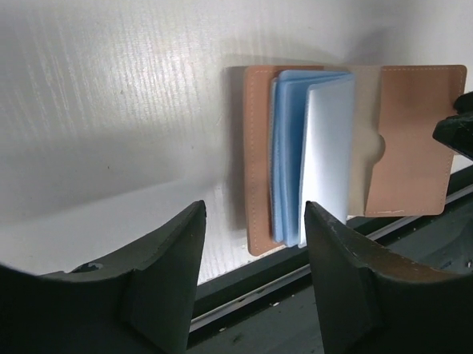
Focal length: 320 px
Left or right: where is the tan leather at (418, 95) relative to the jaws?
right
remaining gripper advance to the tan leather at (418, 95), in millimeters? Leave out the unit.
77
